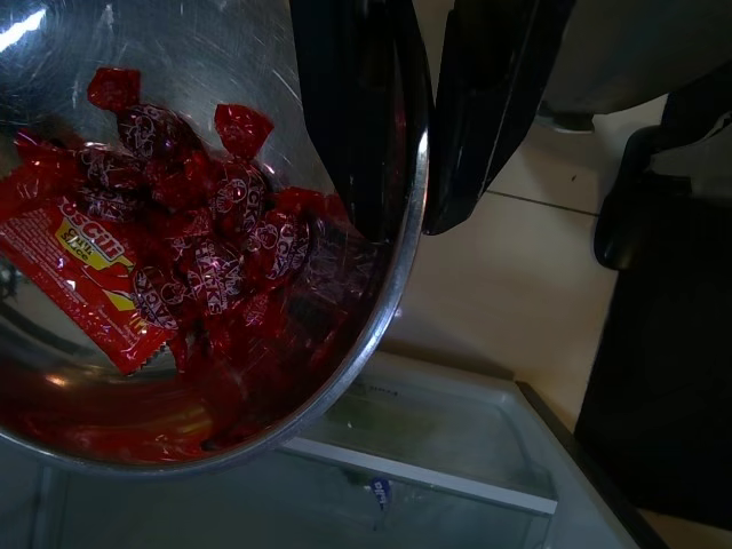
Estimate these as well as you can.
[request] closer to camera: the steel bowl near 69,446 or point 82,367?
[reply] the steel bowl near 69,446
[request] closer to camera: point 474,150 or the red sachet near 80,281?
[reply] point 474,150
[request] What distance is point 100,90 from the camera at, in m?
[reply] ~0.150m
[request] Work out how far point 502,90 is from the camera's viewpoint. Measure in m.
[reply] ~0.068m
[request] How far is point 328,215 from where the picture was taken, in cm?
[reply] ~13.9cm
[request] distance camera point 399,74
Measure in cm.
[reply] ~8.0cm
